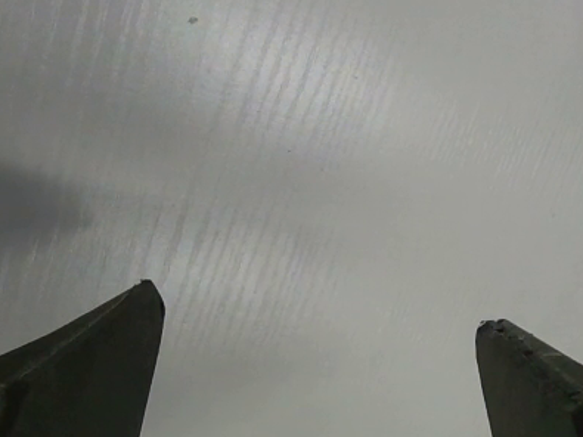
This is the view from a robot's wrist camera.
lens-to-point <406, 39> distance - 20.9 centimeters.
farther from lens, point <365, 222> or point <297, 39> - Point <365, 222>.
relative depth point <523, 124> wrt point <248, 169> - 6.3 centimeters.
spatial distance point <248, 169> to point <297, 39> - 4.4 centimeters.
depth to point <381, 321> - 24.9 centimeters.
